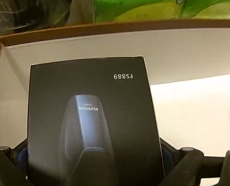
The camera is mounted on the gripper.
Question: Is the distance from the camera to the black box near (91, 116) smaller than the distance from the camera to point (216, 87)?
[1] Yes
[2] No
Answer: 1

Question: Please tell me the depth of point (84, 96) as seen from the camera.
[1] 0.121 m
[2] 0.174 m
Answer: 1

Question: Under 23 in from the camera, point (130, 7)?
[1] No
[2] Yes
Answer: 2

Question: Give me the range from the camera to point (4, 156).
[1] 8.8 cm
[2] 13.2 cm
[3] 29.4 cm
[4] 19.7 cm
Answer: 1

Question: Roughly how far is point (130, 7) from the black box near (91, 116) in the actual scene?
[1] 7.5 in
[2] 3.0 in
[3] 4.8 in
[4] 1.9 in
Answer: 1

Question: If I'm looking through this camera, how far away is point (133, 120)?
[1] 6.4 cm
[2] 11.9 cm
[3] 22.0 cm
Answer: 2

